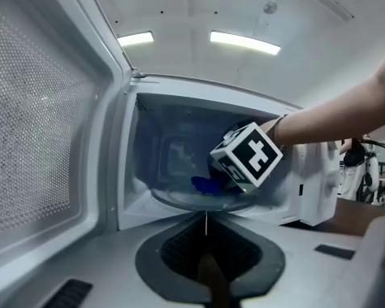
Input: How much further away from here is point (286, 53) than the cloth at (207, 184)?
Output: Roughly 175.1 cm
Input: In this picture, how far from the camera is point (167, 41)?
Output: Roughly 249.7 cm
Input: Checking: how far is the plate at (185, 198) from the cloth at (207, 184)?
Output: Roughly 6.8 cm
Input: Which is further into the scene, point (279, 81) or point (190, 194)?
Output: Point (279, 81)
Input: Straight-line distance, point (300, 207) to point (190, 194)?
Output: Roughly 24.7 cm
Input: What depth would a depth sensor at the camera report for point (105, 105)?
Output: Roughly 11.9 cm
